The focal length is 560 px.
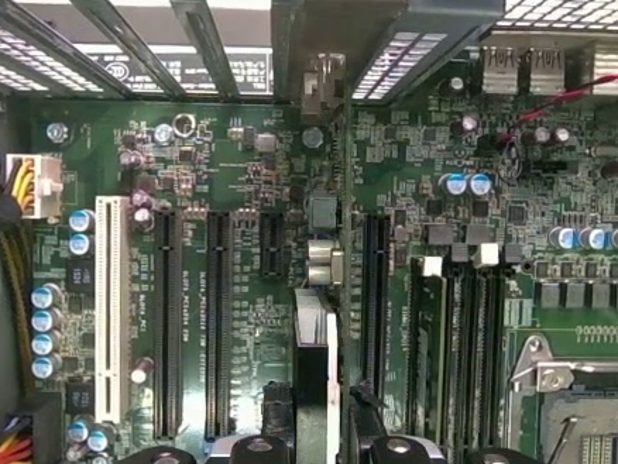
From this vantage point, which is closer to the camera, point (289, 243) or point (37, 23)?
point (37, 23)

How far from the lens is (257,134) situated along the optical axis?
0.219 m

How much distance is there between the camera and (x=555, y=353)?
0.229 metres

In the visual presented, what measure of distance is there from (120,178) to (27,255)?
46 millimetres

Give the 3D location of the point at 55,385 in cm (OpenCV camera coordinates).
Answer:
(-10.1, 6.1, 21.7)

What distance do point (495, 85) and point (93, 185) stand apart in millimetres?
158

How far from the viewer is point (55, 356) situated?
214 mm

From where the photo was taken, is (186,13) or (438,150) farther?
(438,150)

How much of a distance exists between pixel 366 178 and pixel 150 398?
0.402ft

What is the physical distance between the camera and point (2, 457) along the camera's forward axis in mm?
183

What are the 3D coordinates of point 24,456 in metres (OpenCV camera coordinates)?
(-0.101, 0.080, 0.194)

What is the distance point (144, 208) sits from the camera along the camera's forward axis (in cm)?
21.1

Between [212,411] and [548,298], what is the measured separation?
0.140m

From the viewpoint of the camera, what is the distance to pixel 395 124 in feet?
0.726

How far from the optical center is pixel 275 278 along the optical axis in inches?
8.69

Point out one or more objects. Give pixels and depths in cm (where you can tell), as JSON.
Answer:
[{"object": "gpu", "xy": [322, 413]}, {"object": "empty processor socket", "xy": [598, 426], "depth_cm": 23.0}]

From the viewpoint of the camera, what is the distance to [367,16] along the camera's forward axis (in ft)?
0.385

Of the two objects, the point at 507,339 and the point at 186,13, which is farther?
the point at 507,339
